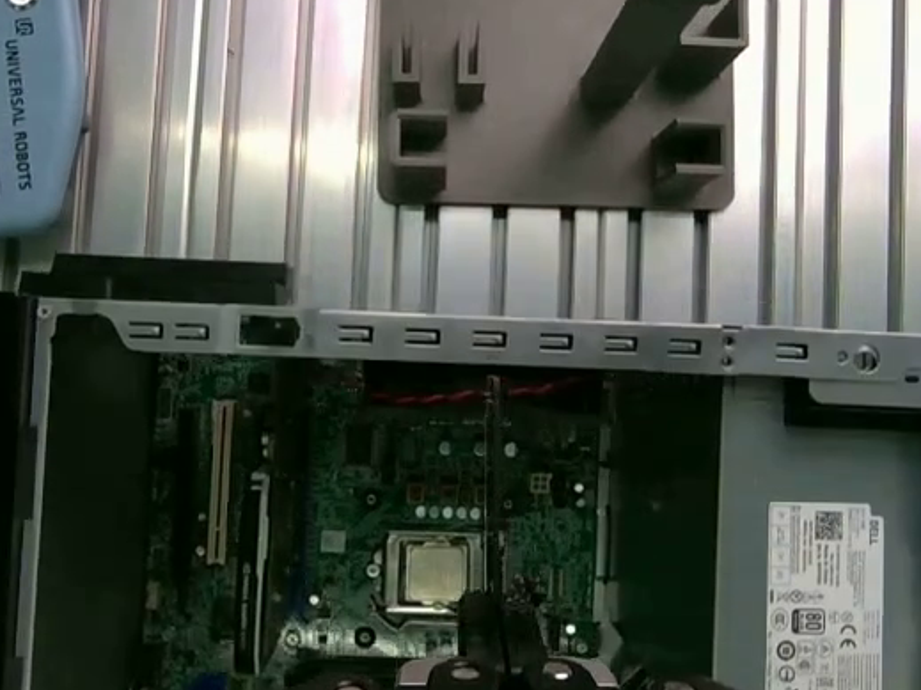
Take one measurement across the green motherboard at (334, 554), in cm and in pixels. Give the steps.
Real span ≈ 24.5 cm
Opposite edges: (147, 548), (596, 564)
Span in pixels = √((596 − 147)² + (564 − 548)²) = 449 px
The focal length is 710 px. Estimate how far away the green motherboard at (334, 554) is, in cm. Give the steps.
Depth = focal length × real span ÷ span in pixels = 710 × 24.5 ÷ 449 = 38.7 cm
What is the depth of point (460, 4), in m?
0.405
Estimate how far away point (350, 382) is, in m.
0.387
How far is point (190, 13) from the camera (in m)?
0.404
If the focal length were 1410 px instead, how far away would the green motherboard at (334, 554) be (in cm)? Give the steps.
Depth = focal length × real span ÷ span in pixels = 1410 × 24.5 ÷ 449 = 76.9 cm
